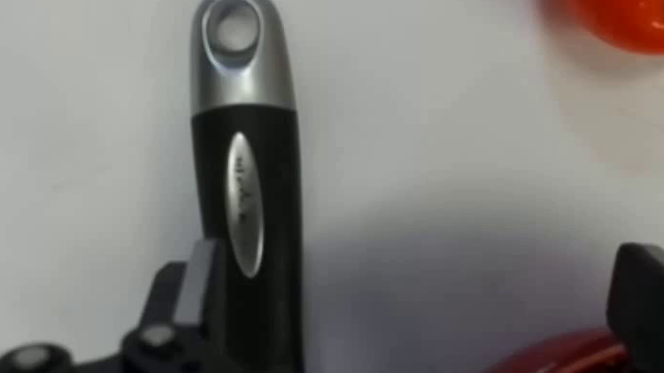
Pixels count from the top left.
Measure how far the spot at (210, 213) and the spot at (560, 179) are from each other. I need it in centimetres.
approx. 11.6cm
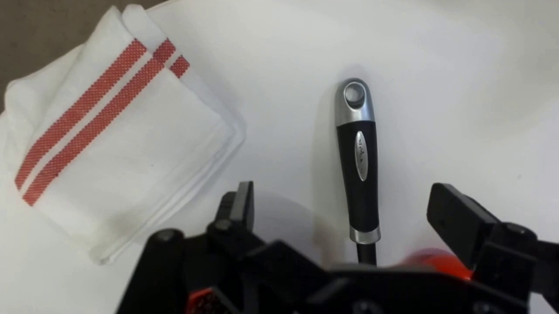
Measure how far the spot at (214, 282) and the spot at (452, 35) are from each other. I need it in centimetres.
approx. 24.4cm
